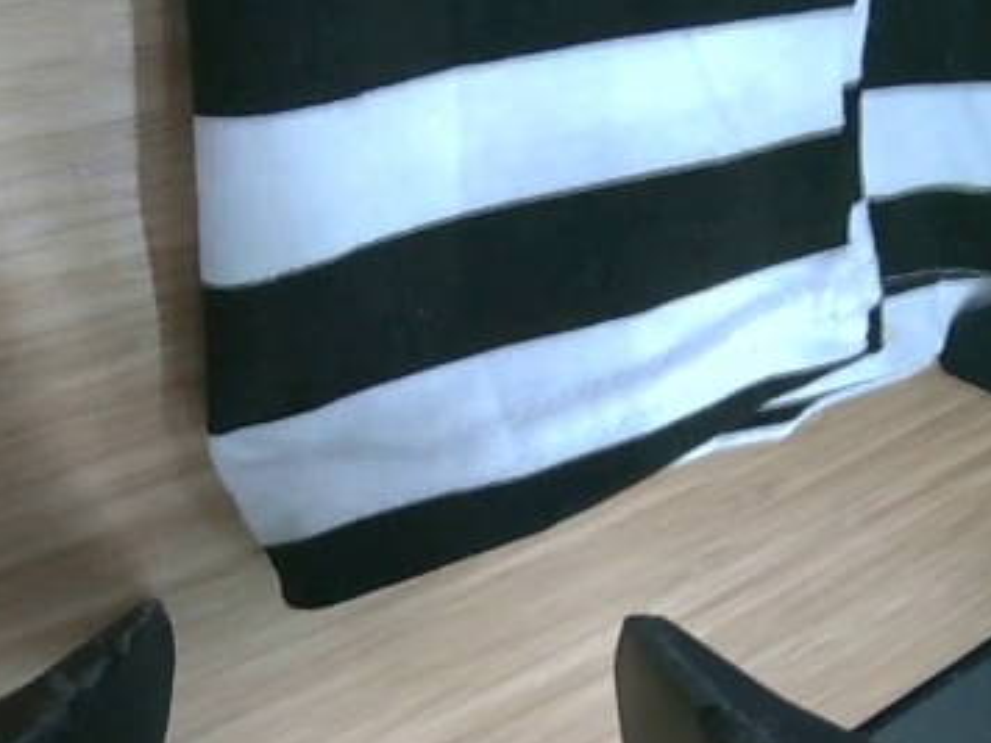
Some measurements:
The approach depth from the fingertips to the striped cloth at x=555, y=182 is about 4.8 cm.
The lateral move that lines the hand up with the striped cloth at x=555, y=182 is 2.2 cm to the right.
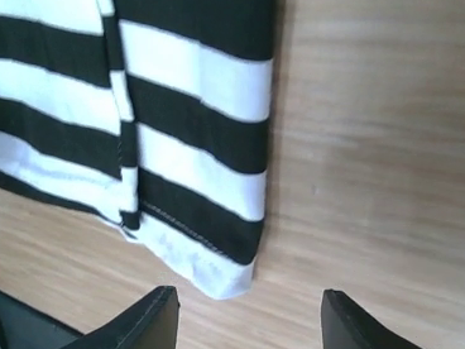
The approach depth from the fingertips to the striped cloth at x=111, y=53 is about 8.3 cm.
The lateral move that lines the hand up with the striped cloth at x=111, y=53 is 5.0 cm to the left.
